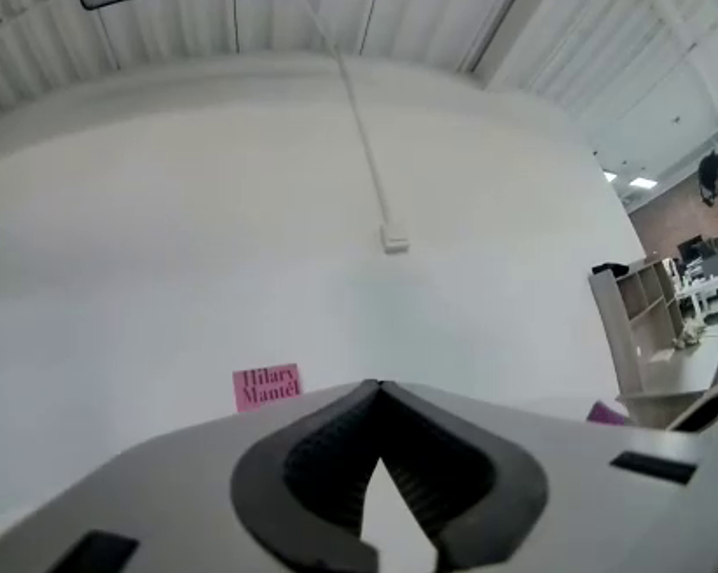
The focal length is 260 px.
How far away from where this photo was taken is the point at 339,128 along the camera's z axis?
39.31 inches

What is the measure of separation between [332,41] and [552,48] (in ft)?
5.248

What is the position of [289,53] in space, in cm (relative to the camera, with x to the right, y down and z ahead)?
(-41.5, -129.8, 112.3)

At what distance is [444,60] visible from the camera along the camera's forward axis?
51.86 inches

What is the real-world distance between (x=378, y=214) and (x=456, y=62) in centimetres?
144.8

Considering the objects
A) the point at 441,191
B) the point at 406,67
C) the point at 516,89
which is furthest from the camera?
the point at 516,89

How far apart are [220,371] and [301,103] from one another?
1.109m

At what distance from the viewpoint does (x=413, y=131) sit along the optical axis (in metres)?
1.079

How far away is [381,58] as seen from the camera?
1254mm

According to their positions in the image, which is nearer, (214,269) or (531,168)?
(214,269)

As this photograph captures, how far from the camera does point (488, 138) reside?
119.0 cm

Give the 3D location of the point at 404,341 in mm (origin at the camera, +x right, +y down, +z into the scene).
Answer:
(136, 168, 787)

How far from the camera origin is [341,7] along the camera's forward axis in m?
0.932

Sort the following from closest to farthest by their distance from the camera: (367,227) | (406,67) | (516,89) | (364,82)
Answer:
1. (367,227)
2. (364,82)
3. (406,67)
4. (516,89)

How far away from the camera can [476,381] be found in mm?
790

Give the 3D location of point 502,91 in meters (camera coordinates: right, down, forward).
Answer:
(1.042, -1.396, 1.440)

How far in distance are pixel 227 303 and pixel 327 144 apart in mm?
710

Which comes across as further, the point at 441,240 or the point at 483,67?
the point at 483,67

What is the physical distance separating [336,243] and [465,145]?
0.866m

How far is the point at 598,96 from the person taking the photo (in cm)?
155.5

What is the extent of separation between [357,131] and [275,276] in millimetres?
720

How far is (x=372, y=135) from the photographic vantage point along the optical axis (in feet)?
3.352

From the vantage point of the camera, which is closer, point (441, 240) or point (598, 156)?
point (441, 240)
